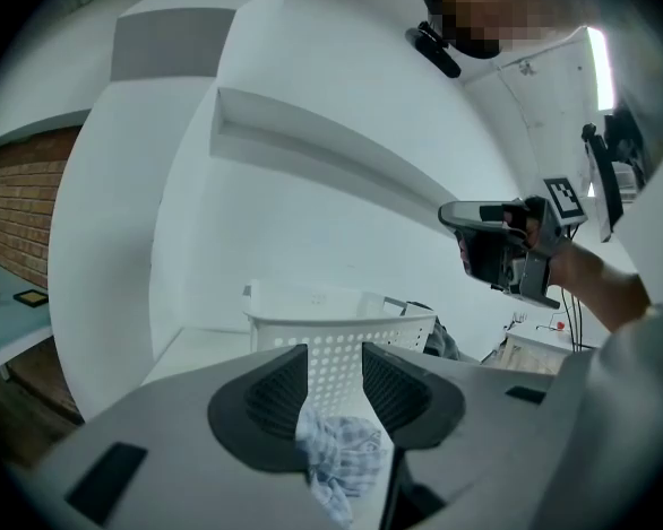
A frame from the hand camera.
Question: What's the z-distance of point (267,357) from the camera?
Options: 16.8 cm | 8.1 cm
Answer: 8.1 cm

Question: Please report the distance between the lens and point (328,401).
Options: 19.9 cm | 37.4 cm | 132.7 cm | 70.5 cm
Answer: 19.9 cm

Question: Tell me if point (277,151) is nearer to the camera than 30 cm.
Options: No | Yes
Answer: No

